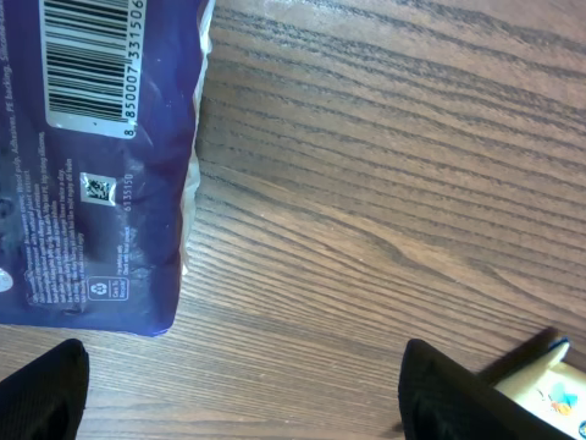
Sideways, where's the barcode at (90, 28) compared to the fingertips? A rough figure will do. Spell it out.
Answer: three centimetres left
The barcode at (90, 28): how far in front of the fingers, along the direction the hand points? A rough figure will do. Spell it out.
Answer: one centimetre
